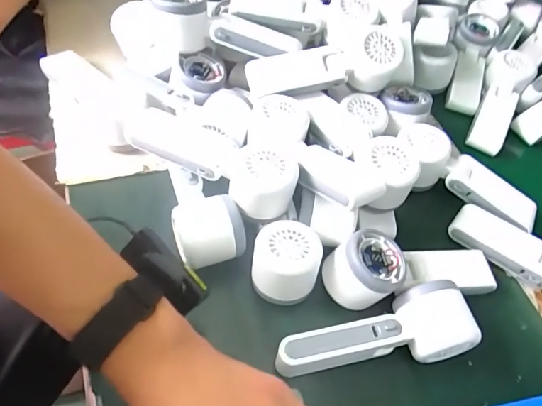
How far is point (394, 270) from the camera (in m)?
0.384
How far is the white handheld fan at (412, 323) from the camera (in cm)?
37.2
